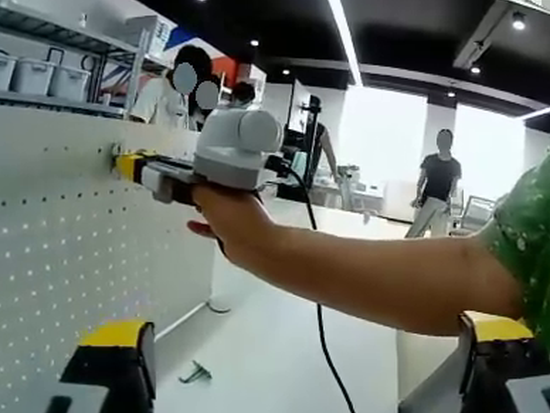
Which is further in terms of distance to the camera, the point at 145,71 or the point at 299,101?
the point at 145,71

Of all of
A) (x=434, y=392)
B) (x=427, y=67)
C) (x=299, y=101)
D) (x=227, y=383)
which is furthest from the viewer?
(x=427, y=67)

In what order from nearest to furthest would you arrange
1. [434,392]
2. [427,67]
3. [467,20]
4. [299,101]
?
[434,392]
[299,101]
[467,20]
[427,67]

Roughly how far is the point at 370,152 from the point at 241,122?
5.359 metres

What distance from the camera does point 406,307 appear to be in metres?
0.229

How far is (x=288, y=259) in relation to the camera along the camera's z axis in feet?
0.856

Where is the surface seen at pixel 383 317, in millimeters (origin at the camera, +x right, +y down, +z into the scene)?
(94, 100, 242)

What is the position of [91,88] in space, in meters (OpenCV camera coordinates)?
(-1.901, -1.133, 2.460)

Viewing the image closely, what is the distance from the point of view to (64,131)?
254 millimetres

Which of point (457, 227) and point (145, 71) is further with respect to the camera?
point (457, 227)

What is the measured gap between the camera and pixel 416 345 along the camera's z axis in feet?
5.814

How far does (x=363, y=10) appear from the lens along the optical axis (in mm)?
3036

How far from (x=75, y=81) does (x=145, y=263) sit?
2111 mm

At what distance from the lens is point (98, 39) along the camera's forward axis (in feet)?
6.052

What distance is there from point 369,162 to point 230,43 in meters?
3.222

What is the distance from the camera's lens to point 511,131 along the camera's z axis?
4.397 metres

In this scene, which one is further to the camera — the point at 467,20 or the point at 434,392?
the point at 467,20

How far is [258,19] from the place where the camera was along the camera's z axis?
3.767 m

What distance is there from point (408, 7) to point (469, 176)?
3.460 m

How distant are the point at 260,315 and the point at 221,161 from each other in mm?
472

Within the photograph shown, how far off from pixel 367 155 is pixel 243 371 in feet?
17.180

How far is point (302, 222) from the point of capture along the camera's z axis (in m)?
1.568

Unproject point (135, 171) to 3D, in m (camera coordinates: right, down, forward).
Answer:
(-0.154, -0.036, 0.302)
